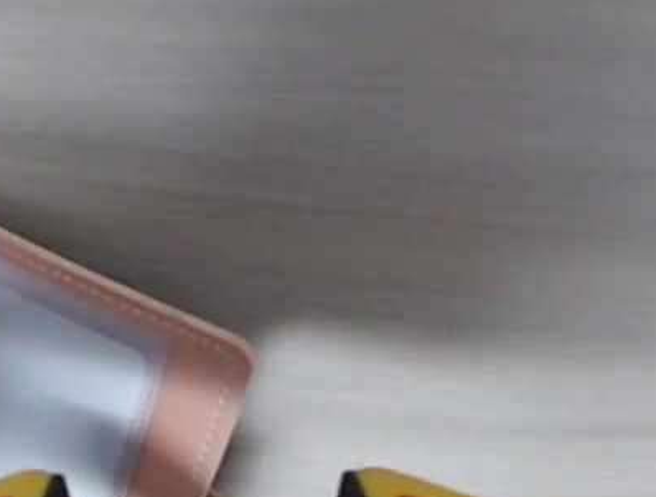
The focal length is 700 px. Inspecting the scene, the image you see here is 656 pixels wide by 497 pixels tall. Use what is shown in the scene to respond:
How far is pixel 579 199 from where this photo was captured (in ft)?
0.408

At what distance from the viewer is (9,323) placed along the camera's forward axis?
5.58 inches

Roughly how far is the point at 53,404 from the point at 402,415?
78 mm

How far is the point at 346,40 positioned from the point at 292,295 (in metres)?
0.050

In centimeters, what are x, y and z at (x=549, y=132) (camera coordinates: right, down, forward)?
(4.1, -2.0, 12.0)

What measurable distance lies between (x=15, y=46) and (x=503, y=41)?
93mm

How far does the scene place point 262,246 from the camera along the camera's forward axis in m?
0.132

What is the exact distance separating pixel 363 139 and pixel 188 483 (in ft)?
0.280

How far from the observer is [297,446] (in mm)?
148

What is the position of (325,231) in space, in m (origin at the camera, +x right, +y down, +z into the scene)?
(-0.001, -0.003, 0.130)

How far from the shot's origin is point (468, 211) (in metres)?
0.127

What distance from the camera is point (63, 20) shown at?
11.9 cm

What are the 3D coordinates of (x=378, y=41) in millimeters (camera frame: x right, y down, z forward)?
(9, -36, 117)

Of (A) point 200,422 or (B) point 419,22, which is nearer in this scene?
(B) point 419,22

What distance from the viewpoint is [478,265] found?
13.0 cm

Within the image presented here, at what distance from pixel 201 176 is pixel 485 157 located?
0.053 metres

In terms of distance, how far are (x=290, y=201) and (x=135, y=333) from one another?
4.3 cm

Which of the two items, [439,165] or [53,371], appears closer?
[439,165]

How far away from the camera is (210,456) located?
14.6cm

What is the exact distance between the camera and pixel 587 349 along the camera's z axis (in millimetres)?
135
